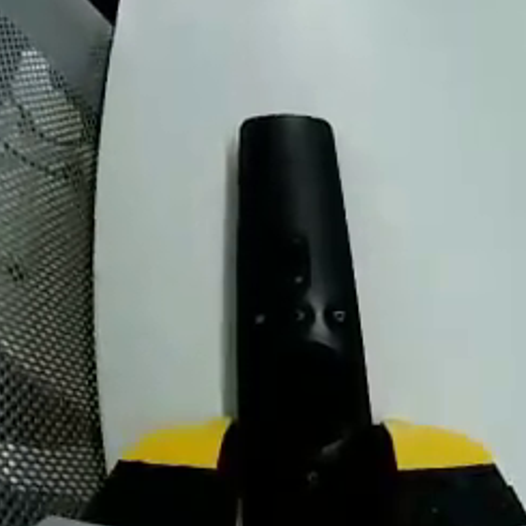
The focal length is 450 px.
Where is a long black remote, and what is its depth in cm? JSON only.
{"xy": [303, 421], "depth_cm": 10.7}
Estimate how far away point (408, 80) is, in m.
0.21
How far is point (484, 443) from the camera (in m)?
0.12
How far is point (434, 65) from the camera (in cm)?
21.6
